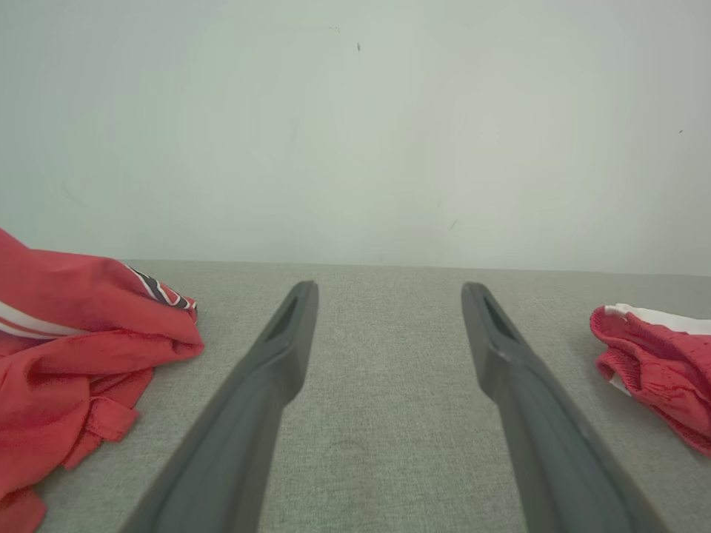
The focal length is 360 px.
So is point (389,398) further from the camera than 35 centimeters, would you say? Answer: Nope.
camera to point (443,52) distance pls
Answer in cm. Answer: 49.7 centimeters.
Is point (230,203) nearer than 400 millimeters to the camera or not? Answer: Nope.
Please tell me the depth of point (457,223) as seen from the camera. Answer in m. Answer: 0.607 meters.
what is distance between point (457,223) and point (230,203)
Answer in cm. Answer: 36.9 centimeters.
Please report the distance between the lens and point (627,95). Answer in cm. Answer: 54.1 centimeters.
